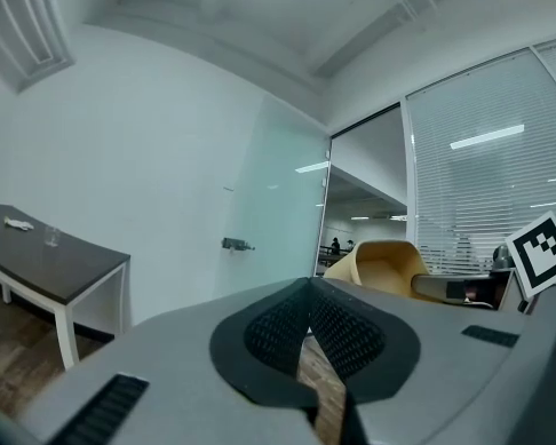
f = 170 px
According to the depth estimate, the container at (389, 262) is 0.2 m from the camera.
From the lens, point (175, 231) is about 1.3 m away.
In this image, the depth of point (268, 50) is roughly 1.8 m.
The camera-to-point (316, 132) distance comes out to 1.9 m.
